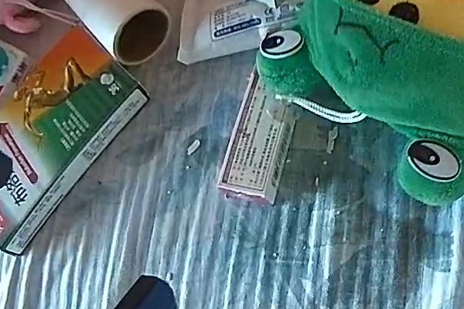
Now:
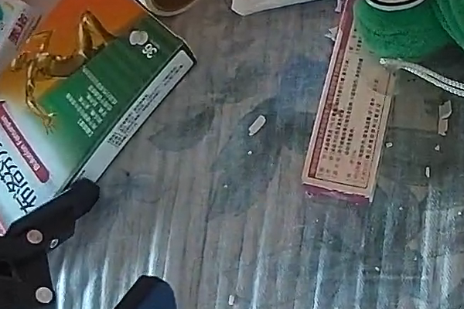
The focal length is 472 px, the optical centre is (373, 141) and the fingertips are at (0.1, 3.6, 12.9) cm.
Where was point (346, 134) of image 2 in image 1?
[250, 151]
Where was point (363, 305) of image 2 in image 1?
[263, 282]
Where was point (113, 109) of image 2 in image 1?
[86, 131]
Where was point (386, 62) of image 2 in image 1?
[280, 97]
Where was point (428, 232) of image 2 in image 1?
[314, 227]
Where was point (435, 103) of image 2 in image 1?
[325, 128]
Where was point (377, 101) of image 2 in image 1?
[275, 127]
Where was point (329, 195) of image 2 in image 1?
[237, 196]
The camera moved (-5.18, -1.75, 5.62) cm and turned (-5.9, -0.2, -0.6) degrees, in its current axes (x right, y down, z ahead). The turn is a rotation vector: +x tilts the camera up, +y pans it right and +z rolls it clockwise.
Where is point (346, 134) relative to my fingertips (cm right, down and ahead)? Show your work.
Match in image 1: (250, 151)
Lens distortion: small
Without the rotation = (250, 151) rotated by (5.9, 0.2, 0.6) degrees = (252, 101)
Parallax in x = 252 − 346 = -94 px
Pixels from centre = 252 − 373 = -121 px
Depth = (focal length × move right − pixels from centre × move ahead) / parallax = (472 × (-5.18) − (-121) × 5.62) / (-94) = (-2444.96 − (-680.02)) / (-94) = -1764.94 / (-94) = 18.8 cm
Right of the camera = (x − centre x) × depth / focal length = (346 − 373) × 18.8 / 472 = -1.1 cm
Down from the camera = (y − centre y) × depth / focal length = (134 − 141) × 18.8 / 472 = -0.3 cm
From the fingertips = (right, down, depth) − fingertips = (-1.1, -0.3, 18.8) − (0.1, 3.6, 12.9) = (-1.2, -3.9, 5.9) cm
Between the fingers? no
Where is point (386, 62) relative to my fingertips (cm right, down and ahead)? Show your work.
Match in image 1: (280, 97)
Lens distortion: small
Without the rotation = (280, 97) rotated by (5.9, 0.2, 0.6) degrees = (281, 46)
Parallax in x = 281 − 386 = -105 px
Pixels from centre = 281 − 373 = -92 px
Depth = (focal length × move right − pixels from centre × move ahead) / parallax = (472 × (-5.18) − (-92) × 5.62) / (-105) = (-2444.96 − (-517.04)) / (-105) = -1927.92 / (-105) = 18.4 cm
Right of the camera = (x − centre x) × depth / focal length = (386 − 373) × 18.4 / 472 = 0.5 cm
Down from the camera = (y − centre y) × depth / focal length = (62 − 141) × 18.4 / 472 = -3.1 cm
From the fingertips = (right, down, depth) − fingertips = (0.5, -3.1, 18.4) − (0.1, 3.6, 12.9) = (0.4, -6.7, 5.5) cm
Between the fingers? no
